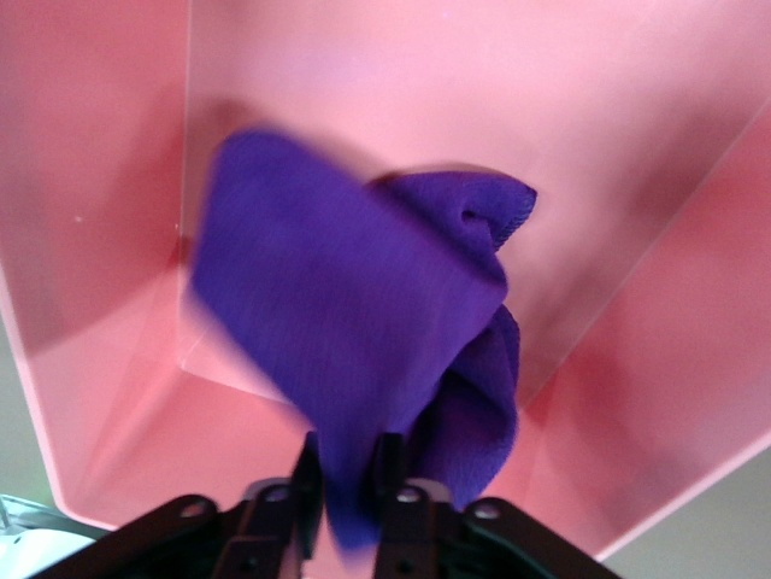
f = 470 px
What's the straight-line gap from fingertip to the cloth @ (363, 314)? Round it.
5 centimeters

